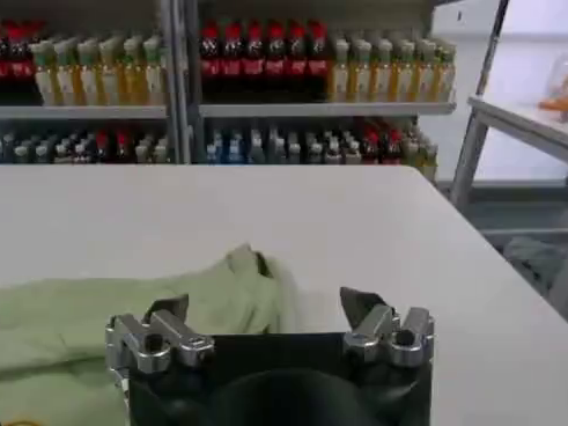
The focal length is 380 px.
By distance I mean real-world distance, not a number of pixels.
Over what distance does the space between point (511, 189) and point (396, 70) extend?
1.431 metres

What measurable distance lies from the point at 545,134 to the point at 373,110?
539 millimetres

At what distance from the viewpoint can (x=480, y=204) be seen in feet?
7.550

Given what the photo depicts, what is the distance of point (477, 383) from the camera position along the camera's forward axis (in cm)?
29.1

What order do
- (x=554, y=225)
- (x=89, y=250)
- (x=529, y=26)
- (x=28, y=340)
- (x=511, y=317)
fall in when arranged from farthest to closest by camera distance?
(x=554, y=225) > (x=529, y=26) > (x=89, y=250) > (x=511, y=317) > (x=28, y=340)

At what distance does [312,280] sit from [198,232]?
0.159 metres

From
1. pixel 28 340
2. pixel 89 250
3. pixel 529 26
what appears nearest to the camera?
pixel 28 340

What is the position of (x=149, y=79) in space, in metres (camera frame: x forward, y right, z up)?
(1.255, -0.449, 0.445)

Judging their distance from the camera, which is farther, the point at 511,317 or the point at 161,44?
the point at 161,44

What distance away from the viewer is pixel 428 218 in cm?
51.8

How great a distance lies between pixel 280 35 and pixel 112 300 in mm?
1145

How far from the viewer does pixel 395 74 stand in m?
1.322

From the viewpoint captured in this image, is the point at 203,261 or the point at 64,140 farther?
the point at 64,140

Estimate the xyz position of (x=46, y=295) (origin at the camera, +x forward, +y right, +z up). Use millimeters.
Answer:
(347, -226, -79)

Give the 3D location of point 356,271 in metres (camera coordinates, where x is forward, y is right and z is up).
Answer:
(0.408, 0.076, -0.061)

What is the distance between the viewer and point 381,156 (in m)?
1.437

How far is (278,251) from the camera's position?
433 mm

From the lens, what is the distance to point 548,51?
1.980 meters

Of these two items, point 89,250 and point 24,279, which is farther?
point 89,250

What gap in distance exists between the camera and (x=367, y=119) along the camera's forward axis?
1579 millimetres

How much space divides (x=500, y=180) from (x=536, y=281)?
1261 mm

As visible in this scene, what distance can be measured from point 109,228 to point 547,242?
1545mm

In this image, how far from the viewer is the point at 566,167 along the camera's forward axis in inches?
92.12
